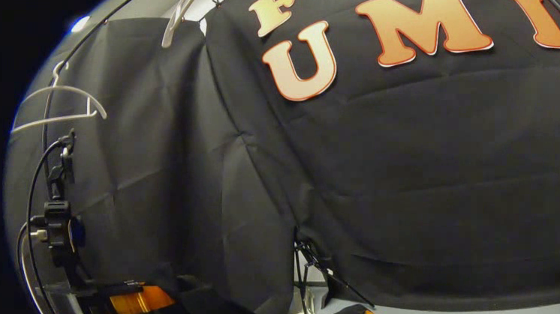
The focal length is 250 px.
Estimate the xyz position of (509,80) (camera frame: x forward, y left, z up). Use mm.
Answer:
(411, -588, 296)

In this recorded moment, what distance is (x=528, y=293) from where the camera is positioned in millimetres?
402

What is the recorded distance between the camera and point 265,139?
108.1 centimetres

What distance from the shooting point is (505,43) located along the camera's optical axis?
386mm

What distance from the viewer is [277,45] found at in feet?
2.947

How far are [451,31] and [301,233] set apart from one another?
3.566 ft

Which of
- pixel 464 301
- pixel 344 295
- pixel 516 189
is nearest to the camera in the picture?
pixel 516 189

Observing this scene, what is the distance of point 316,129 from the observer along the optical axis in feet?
2.968

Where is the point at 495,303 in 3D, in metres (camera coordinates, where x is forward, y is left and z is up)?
(0.513, -0.878, -0.687)

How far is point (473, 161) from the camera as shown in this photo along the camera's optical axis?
0.539 metres

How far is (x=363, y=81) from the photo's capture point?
2.368ft

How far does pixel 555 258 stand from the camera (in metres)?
0.330

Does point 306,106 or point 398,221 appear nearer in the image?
point 398,221

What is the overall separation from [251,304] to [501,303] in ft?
3.761

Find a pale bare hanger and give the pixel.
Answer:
[58,106]

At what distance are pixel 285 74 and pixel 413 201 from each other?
2.384ft

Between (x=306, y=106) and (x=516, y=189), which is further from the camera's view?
(x=306, y=106)

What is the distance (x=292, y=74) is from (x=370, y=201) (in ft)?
2.077
